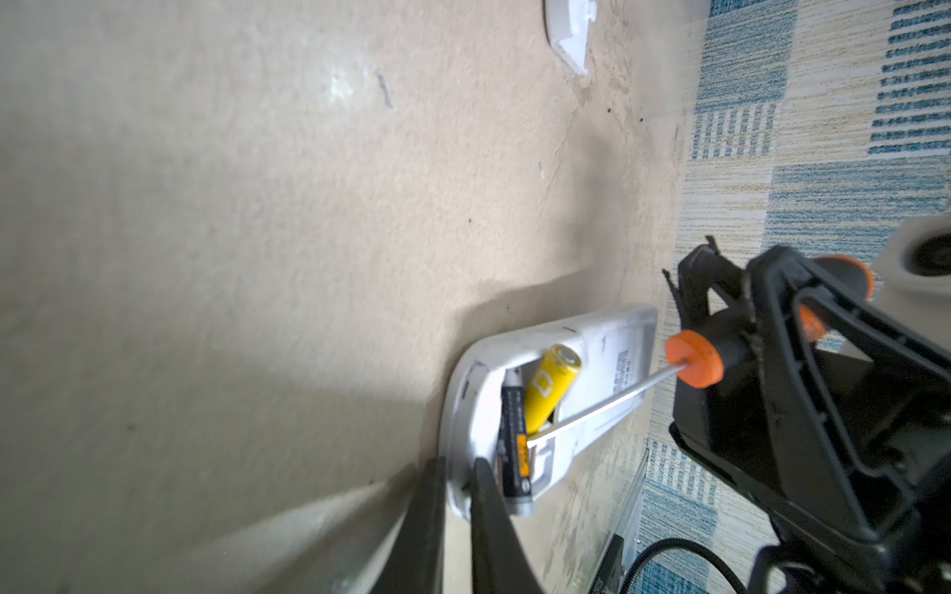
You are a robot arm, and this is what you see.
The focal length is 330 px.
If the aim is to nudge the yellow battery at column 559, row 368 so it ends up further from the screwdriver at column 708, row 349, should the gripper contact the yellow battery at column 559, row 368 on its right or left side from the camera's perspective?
right
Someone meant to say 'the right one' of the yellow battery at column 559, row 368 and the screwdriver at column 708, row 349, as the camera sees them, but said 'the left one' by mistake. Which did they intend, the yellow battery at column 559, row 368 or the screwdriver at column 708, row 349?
the screwdriver
